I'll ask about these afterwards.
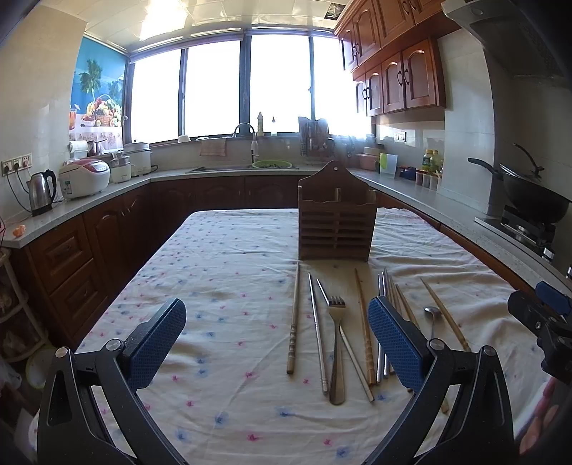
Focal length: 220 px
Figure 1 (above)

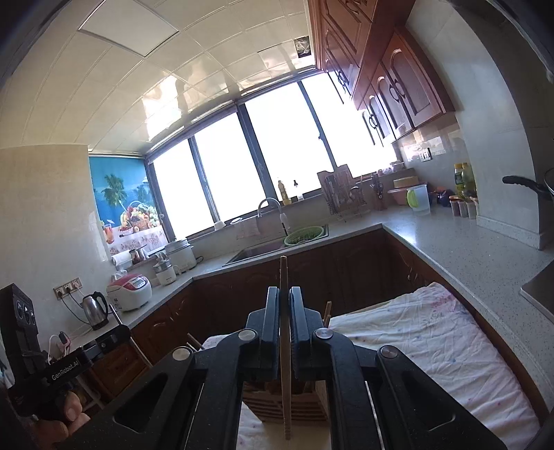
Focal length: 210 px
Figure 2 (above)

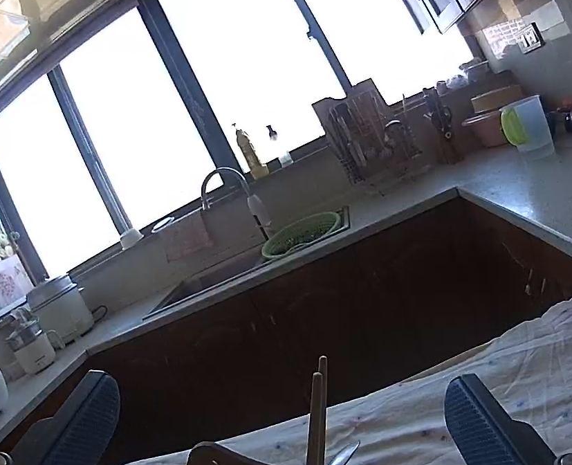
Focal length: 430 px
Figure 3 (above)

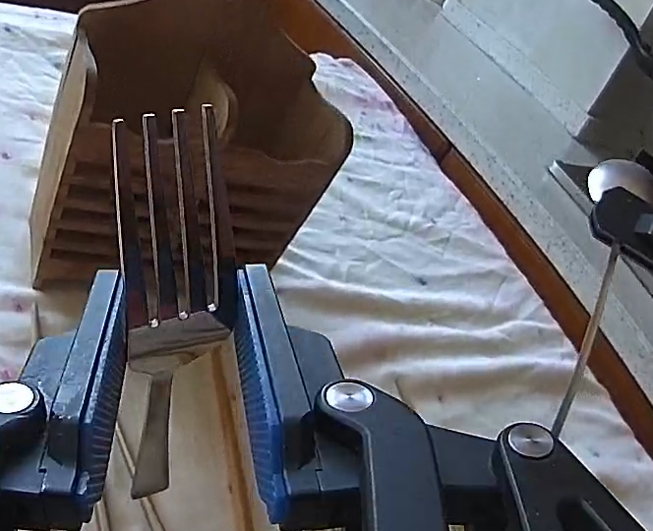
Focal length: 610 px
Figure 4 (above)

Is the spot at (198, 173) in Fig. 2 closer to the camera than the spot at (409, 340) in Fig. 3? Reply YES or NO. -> NO
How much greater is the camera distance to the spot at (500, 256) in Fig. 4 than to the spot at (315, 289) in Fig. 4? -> About 178 millimeters
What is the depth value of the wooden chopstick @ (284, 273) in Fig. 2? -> About 131 millimeters
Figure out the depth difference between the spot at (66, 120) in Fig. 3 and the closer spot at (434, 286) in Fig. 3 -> About 800 millimeters
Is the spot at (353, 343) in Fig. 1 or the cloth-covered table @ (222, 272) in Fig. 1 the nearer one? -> The spot at (353, 343) in Fig. 1
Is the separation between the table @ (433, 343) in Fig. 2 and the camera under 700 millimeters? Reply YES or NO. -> YES
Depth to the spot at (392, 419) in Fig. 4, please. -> About 86 millimeters
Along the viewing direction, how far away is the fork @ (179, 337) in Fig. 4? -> About 127 millimeters
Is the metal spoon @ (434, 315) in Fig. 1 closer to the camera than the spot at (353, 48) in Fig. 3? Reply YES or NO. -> YES
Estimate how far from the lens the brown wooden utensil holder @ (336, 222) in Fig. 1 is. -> About 384 millimeters
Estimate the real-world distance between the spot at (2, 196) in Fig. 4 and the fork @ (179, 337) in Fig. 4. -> About 273 millimeters
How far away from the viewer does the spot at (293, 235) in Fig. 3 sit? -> About 1532 millimeters
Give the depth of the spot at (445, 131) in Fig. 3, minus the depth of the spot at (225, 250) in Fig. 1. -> 1032 millimeters
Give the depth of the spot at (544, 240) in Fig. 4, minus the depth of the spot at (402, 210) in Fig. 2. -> -672 millimeters
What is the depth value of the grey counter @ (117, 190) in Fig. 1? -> About 1011 millimeters
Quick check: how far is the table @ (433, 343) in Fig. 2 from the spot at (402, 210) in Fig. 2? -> About 1154 millimeters
